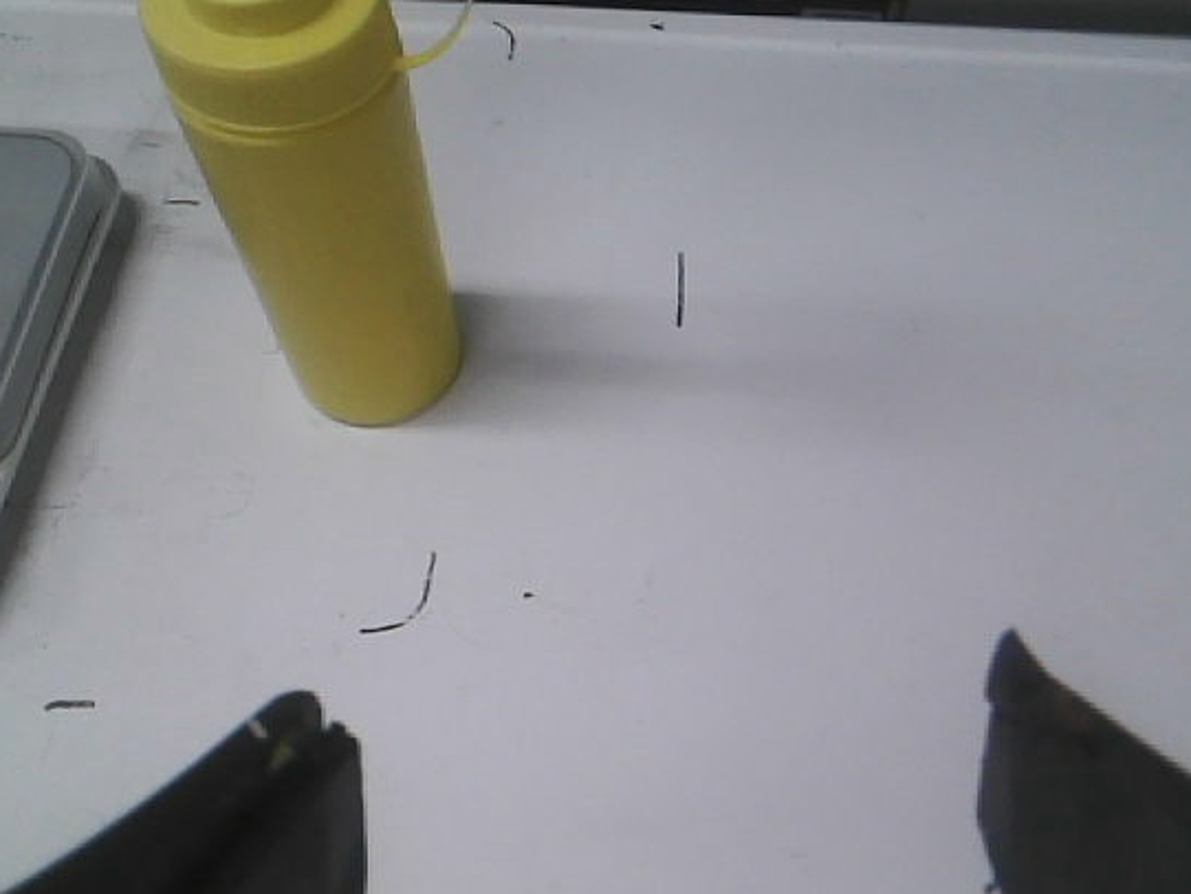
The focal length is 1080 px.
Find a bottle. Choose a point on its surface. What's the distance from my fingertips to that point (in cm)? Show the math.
Where the fingertips would meet: pixel (670, 762), depth: about 11.7 cm
Bottle: pixel (280, 62), depth: about 26.4 cm
Ahead = object depth - fingertip depth = 26.4 - 11.7 = 14.7 cm
Right of the fingertips: about -9.0 cm
Down from the fingertips: about -12.9 cm
Straight-line distance = sqrt(ahead^2 + right^2 + down^2) = sqrt(14.7^2 + (-9.0)^2 + (-12.9)^2) = 21.5 cm
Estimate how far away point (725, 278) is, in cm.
44.6
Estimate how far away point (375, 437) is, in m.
0.402
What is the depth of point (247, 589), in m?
0.370
